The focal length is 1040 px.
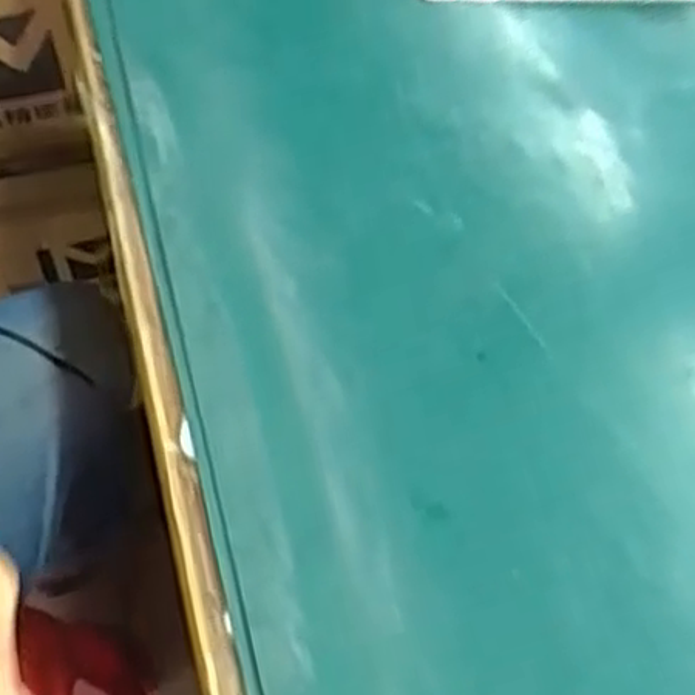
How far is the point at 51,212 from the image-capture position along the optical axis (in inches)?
35.36

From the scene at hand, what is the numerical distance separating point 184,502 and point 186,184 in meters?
0.13

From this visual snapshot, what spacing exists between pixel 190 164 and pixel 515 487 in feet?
0.58

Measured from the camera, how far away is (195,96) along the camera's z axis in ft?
1.39

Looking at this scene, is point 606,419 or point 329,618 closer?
point 329,618

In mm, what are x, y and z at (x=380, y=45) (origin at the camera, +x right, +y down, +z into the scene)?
(15, -132, 447)

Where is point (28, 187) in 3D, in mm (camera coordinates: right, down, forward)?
(-265, -132, 839)

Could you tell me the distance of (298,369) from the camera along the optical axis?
379mm

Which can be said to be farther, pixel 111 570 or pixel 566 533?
pixel 111 570

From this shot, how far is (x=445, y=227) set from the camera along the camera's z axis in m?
0.41

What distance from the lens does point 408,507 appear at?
1.178ft

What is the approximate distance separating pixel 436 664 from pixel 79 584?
0.78 meters

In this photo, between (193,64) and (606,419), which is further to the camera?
(193,64)

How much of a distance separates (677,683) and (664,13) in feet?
0.95

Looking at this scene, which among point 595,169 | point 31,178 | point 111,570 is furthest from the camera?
point 111,570

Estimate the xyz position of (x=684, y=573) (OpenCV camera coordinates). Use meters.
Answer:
(0.111, 0.074, 0.360)

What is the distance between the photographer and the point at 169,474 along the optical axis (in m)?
0.36

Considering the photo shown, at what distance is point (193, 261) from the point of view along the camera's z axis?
1.304 ft

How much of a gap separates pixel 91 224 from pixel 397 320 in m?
0.61

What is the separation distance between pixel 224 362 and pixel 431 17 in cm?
19.2

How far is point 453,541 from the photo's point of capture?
0.35m

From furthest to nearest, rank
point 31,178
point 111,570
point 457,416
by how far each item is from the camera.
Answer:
1. point 111,570
2. point 31,178
3. point 457,416

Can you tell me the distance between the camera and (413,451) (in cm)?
36.8
